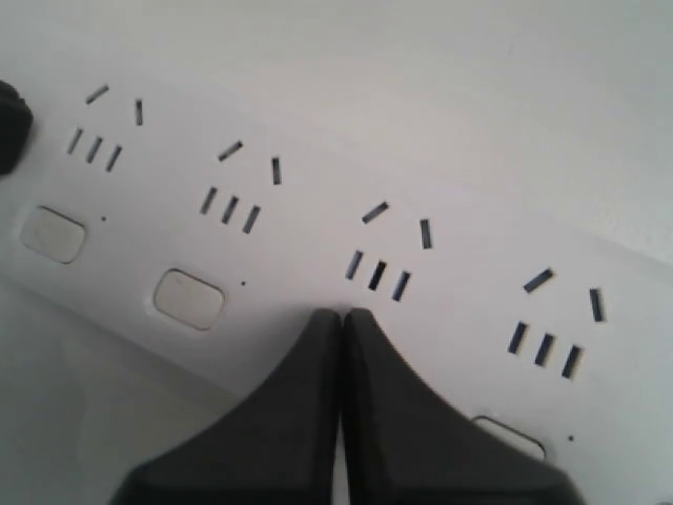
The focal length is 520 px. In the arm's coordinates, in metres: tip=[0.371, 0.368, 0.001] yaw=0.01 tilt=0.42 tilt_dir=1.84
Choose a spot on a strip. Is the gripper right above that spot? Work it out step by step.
Strip: at (354, 265)
Spot straight below the gripper: (343, 372)
Offset right in the image ≈ 0.002 m
Offset up in the image ≈ 0.026 m
Image right, in the arm's axes = (cos(yaw), sin(yaw)) = (cos(0.01), sin(0.01)) = (1.000, 0.010)
Image up, in the arm's axes = (-sin(yaw), cos(yaw)) = (-0.010, 1.000)
Move = offset right × image right + offset up × image up = 0.002 × (1.000, 0.010) + 0.026 × (-0.010, 1.000) = (0.002, 0.026) m
New position = tip + move = (0.371, 0.368) + (0.002, 0.026) = (0.373, 0.394) m
Length of the move = √(0.002² + 0.026²) = 0.026 m
Lined up (within 0.02 m)? 0.026 ≥ 0.02, so no
